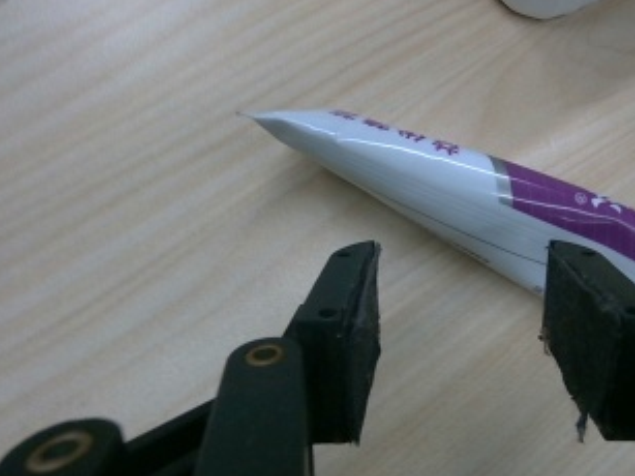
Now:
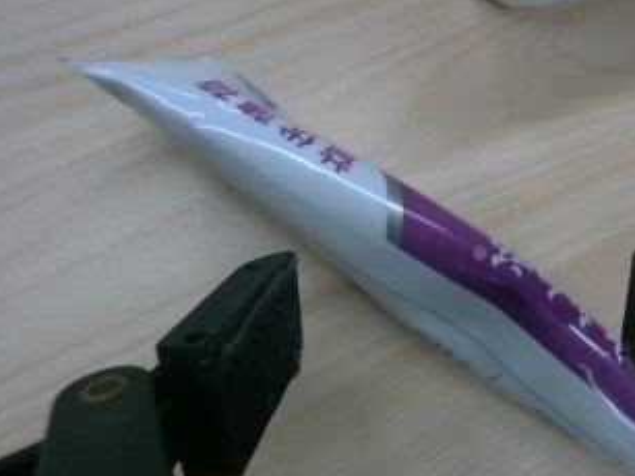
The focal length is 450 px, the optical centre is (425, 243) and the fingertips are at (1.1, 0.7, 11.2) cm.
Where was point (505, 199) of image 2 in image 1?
[582, 172]
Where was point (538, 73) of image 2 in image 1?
[582, 65]
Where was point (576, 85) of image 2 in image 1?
[617, 68]
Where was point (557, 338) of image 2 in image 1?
out of view
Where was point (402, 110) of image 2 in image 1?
[475, 119]
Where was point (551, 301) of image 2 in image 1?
out of view
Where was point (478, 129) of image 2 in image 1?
[543, 120]
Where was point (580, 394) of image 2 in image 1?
out of view
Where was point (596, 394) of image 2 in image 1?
out of view
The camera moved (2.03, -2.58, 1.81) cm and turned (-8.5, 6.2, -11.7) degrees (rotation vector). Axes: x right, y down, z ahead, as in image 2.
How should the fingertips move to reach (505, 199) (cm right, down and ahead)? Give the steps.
Match in image 1: (582, 172)
Lens distortion: small
Corrected for the turn = (582, 172) rotated by (8.5, -6.2, 11.7) degrees = (551, 134)
Disparity in y = 134 − 199 = -65 px
Pixels from centre = 134 − 243 = -109 px
Depth = (focal length × move down − pixels from centre × move ahead) / disparity = (450 × (-2.58) − (-109) × 1.81) / (-65) = (-1161 − (-197.29)) / (-65) = -963.71 / (-65) = 14.8 cm
Right of the camera = (x − centre x) × depth / focal length = (505 − 425) × 14.8 / 450 = 2.6 cm
Down from the camera = (y − centre y) × depth / focal length = (199 − 243) × 14.8 / 450 = -1.4 cm
From the fingertips = (right, down, depth) − fingertips = (2.6, -1.4, 14.8) − (1.1, 0.7, 11.2) = (1.5, -2.1, 3.6) cm
Between the fingers? no
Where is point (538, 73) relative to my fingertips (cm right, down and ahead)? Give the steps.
Match in image 1: (582, 65)
Lens distortion: small
Corrected for the turn = (582, 65) rotated by (8.5, -6.2, 11.7) degrees = (578, 24)
Disparity in y = 24 − 73 = -49 px
Pixels from centre = 24 − 243 = -219 px
Depth = (focal length × move down − pixels from centre × move ahead) / disparity = (450 × (-2.58) − (-219) × 1.81) / (-49) = (-1161 − (-396.39)) / (-49) = -764.61 / (-49) = 15.6 cm
Right of the camera = (x − centre x) × depth / focal length = (538 − 425) × 15.6 / 450 = 3.9 cm
Down from the camera = (y − centre y) × depth / focal length = (73 − 243) × 15.6 / 450 = -5.9 cm
From the fingertips = (right, down, depth) − fingertips = (3.9, -5.9, 15.6) − (1.1, 0.7, 11.2) = (2.8, -6.6, 4.4) cm
Between the fingers? no
